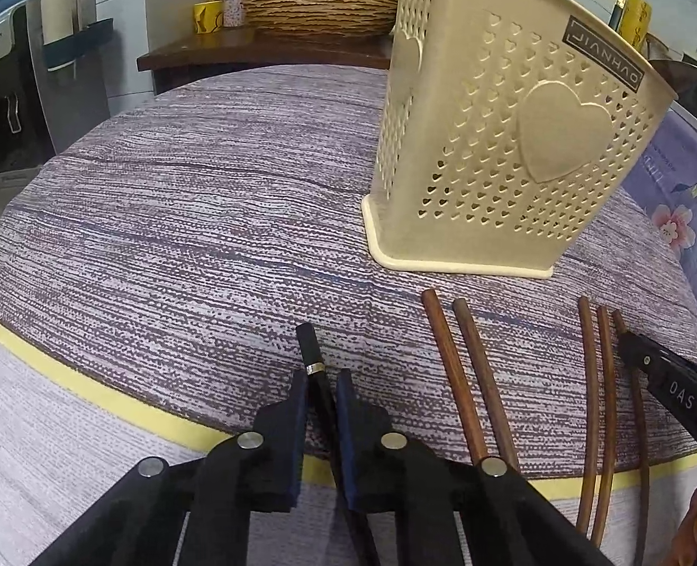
Quick one: depth of the spot at pixel column 186, row 503?
a: 54 millimetres
b: 105 millimetres
Answer: a
Is the distance from the camera to the bench at column 189, row 258 greater than the distance to the spot at pixel column 327, row 496?
a: No
b: Yes
Answer: b
Who's closer to the camera, the spot at pixel column 536, row 396 or the spot at pixel column 248, row 504?
a: the spot at pixel column 536, row 396
b: the spot at pixel column 248, row 504
Answer: b
Find the distance between the spot at pixel column 376, row 171 and the camera.
a: 90 millimetres
b: 180 millimetres
Answer: b
Work out which of the spot at pixel column 315, row 31 and the spot at pixel column 553, row 173 is closer to the camera.
a: the spot at pixel column 553, row 173
b: the spot at pixel column 315, row 31
Answer: a
